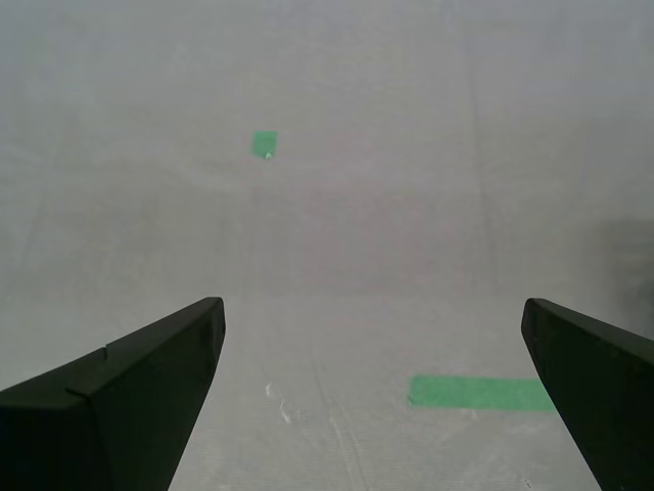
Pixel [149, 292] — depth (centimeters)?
27.8 centimeters
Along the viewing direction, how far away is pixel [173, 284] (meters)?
0.280 meters
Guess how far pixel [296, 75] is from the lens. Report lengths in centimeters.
35.2 centimeters
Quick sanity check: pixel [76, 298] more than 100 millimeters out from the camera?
Yes
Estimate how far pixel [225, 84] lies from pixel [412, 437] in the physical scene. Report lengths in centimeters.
31.4 centimeters
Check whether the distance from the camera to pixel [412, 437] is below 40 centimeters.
Yes
